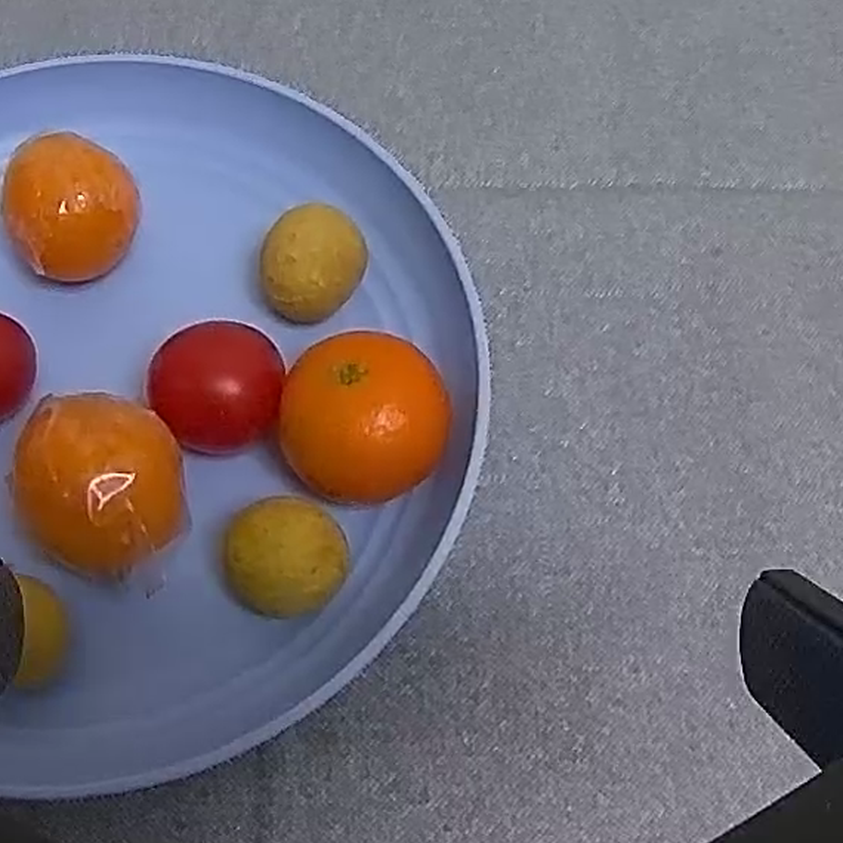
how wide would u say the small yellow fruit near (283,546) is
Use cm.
~2.7 cm.

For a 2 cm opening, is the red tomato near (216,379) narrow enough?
Nope.

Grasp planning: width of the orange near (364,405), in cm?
~3.7 cm.

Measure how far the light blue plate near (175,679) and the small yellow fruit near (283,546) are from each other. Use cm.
~3.9 cm.

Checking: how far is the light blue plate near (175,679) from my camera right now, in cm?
~23.0 cm.

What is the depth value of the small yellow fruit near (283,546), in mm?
~230 mm.

